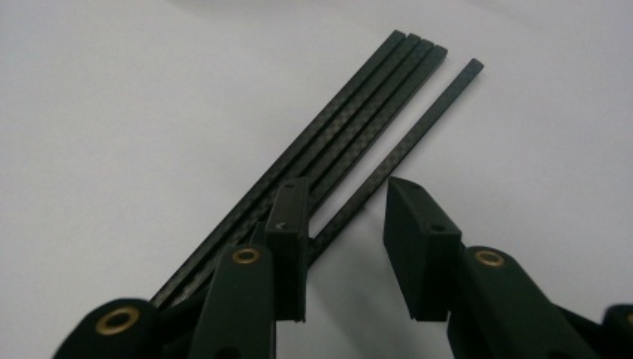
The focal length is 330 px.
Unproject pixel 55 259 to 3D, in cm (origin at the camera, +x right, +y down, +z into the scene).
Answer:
(-9.4, 2.9, 11.6)

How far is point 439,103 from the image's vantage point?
0.131 metres

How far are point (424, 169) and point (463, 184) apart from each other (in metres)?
0.015

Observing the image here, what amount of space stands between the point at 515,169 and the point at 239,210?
103 millimetres

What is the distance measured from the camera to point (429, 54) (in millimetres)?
141

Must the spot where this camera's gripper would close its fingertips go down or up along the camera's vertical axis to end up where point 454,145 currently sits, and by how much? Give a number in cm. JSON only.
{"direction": "up", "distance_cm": 2.0}

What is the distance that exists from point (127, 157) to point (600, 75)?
0.201 meters

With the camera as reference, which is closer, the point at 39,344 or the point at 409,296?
the point at 409,296

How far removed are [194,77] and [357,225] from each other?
3.99 inches

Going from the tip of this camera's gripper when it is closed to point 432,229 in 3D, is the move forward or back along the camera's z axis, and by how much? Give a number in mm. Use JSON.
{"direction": "back", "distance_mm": 43}

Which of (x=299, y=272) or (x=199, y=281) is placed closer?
(x=299, y=272)

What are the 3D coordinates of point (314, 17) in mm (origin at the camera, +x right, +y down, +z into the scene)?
(-1, -81, 162)

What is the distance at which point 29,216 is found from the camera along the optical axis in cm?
12.4

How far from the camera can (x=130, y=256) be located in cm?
11.5

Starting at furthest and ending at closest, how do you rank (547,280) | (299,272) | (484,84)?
(484,84) → (547,280) → (299,272)

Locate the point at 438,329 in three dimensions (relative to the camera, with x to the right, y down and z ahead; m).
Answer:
(0.038, 0.046, 0.099)

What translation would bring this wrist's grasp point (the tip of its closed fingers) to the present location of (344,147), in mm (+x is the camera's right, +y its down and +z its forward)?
(2, -19, 12)

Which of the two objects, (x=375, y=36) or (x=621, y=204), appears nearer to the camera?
(x=621, y=204)

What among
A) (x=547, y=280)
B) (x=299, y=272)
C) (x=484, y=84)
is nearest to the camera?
(x=299, y=272)

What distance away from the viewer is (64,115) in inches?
5.69

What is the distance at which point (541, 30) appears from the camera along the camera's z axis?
15.0 cm

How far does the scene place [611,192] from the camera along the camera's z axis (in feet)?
0.376

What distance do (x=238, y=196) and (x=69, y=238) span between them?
2.52 inches

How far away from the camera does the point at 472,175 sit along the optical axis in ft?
0.395

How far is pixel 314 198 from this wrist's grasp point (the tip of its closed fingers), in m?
0.011

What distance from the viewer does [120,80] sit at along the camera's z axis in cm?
15.2

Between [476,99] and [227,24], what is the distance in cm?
12.4
